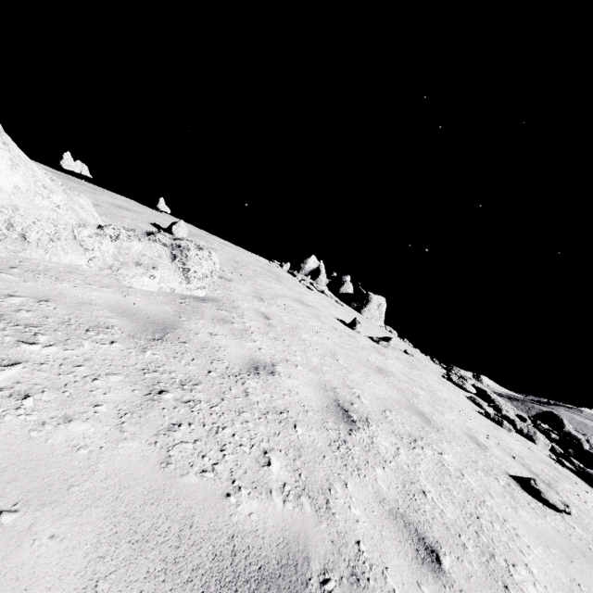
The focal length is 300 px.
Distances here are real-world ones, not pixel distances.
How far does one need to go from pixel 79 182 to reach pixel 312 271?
71.0 feet

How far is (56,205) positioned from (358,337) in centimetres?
793

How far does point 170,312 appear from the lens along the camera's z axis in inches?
146

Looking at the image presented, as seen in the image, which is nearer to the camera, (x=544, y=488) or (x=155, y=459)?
(x=155, y=459)

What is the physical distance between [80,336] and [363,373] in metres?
4.38

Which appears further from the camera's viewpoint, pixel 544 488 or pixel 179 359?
pixel 544 488

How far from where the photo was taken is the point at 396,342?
15.3 metres

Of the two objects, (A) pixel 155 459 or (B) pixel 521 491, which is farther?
(B) pixel 521 491

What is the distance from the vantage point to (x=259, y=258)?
19.5 m

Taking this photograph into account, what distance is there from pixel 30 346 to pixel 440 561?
2.93 m

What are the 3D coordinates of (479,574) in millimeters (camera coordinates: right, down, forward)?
(1169, 1778, 1894)

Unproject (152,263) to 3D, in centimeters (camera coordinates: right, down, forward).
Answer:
(-210, -48, 432)

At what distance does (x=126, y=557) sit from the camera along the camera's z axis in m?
1.09

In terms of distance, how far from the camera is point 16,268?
2920mm

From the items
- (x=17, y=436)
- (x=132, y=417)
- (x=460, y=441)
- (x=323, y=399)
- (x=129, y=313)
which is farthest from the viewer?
(x=460, y=441)

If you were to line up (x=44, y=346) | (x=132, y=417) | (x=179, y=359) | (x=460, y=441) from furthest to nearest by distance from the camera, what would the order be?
(x=460, y=441) > (x=179, y=359) > (x=44, y=346) > (x=132, y=417)

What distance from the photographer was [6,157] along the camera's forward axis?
10.4ft

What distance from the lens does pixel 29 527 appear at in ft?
3.42

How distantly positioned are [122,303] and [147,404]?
1794 millimetres

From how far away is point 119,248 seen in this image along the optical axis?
4172mm

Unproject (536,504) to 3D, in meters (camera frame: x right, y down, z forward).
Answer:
(2.89, 2.51, 3.58)

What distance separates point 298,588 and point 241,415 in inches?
46.2

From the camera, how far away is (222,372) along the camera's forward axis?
9.41 ft
